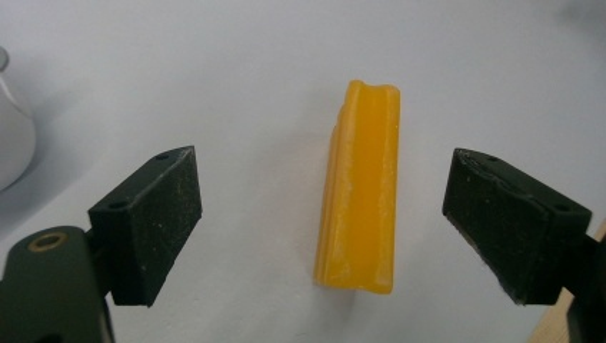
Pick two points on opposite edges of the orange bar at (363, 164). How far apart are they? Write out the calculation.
Physical size ~ 10.4 cm
Opposite edges: (352, 288), (371, 86)
Size in the image = sqrt((371 - 352)**2 + (288 - 86)**2) = 203 px
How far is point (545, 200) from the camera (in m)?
0.07
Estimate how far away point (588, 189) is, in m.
0.23
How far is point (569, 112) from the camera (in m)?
0.25
